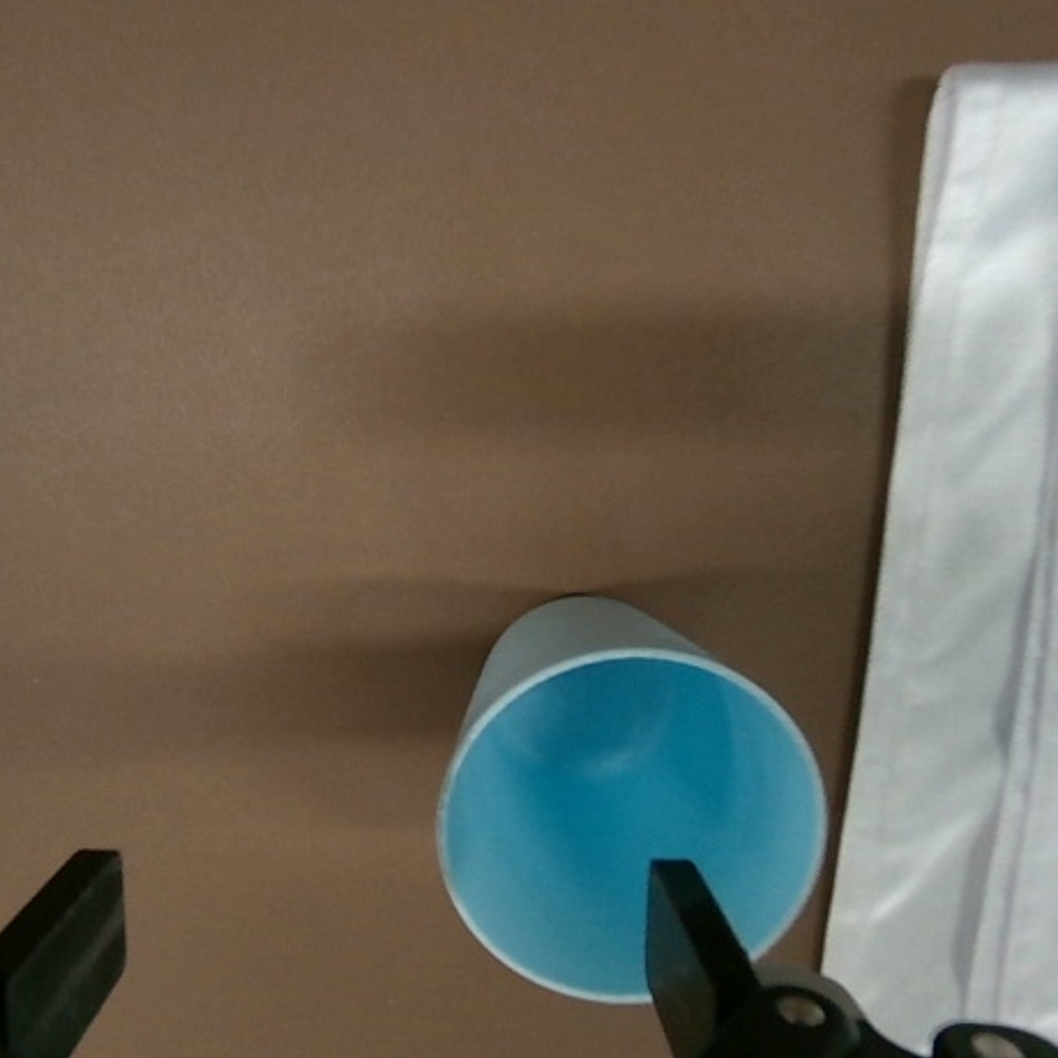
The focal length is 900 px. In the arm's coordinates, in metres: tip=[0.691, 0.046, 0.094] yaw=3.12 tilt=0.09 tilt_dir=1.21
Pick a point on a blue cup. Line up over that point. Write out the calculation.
Blue cup: pixel (616, 750)
Where the gripper would land: (417, 719)
Offset right in the picture ≈ 0.057 m
Offset up in the picture ≈ -0.010 m
Picture right, in the arm's axes = (cos(yaw), sin(yaw)) = (cos(3.12), sin(3.12)) = (-1.000, 0.022)
Picture up, in the arm's axes = (-sin(yaw), cos(yaw)) = (-0.022, -1.000)
Move = offset right × picture right + offset up × picture up = 0.057 × (-1.000, 0.022) + (-0.010) × (-0.022, -1.000) = (-0.057, 0.011) m
Goal = tip + move = (0.691, 0.046) + (-0.057, 0.011) = (0.634, 0.057) m
Distance to move = √((-0.057)² + 0.011²) = 0.058 m
Lined up already (within 0.02 m)? 0.058 ≥ 0.02, so no
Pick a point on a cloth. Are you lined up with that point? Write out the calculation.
Cloth: pixel (1006, 840)
Where the gripper would land: (417, 719)
Offset right in the picture ≈ 0.171 m
Offset up in the picture ≈ -0.038 m
Picture right, in the arm's axes = (cos(yaw), sin(yaw)) = (cos(3.12), sin(3.12)) = (-1.000, 0.022)
Picture up, in the arm's axes = (-sin(yaw), cos(yaw)) = (-0.022, -1.000)
Move = offset right × picture right + offset up × picture up = 0.171 × (-1.000, 0.022) + (-0.038) × (-0.022, -1.000) = (-0.170, 0.042) m
Goal = tip + move = (0.691, 0.046) + (-0.170, 0.042) = (0.521, 0.088) m
Distance to move = √((-0.170)² + 0.042²) = 0.175 m
Lined up (within 0.02 m)? 0.175 ≥ 0.02, so no
